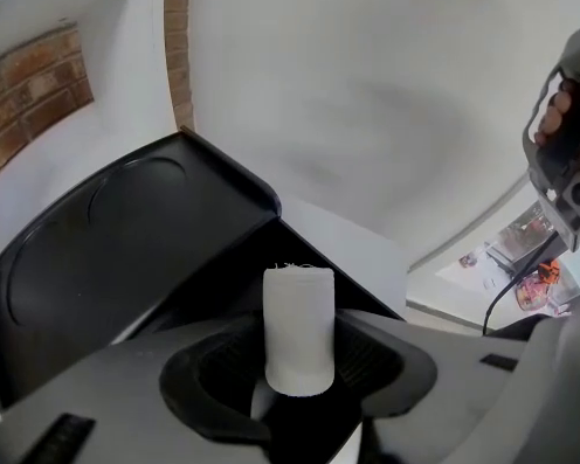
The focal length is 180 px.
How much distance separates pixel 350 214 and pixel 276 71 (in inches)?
17.67

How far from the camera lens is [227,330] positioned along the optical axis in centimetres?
7.0

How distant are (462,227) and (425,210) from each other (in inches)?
5.10

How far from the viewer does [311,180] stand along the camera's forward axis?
1.691 feet

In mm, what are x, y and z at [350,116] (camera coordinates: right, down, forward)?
(133, -259, 335)

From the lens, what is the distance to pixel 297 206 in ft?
0.850

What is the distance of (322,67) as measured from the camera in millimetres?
284

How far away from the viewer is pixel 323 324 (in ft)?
0.282

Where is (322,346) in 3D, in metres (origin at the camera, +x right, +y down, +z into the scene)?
(0.017, 0.062, 0.085)

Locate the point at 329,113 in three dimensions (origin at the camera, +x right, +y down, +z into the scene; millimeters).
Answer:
(89, -274, 353)

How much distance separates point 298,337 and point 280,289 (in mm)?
27

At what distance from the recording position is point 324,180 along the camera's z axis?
0.494 metres

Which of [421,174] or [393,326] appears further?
[421,174]

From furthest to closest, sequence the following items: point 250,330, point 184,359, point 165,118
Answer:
point 165,118 > point 250,330 > point 184,359

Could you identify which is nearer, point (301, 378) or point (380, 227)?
point (301, 378)

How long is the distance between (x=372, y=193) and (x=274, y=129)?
328mm

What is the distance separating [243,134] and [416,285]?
88.2 cm

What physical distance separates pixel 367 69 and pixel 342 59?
58mm

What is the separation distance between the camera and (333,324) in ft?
0.295

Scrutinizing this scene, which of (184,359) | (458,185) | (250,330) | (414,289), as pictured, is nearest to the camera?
(184,359)

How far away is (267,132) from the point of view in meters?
0.466

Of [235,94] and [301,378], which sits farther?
[235,94]

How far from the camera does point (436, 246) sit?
45.9 centimetres
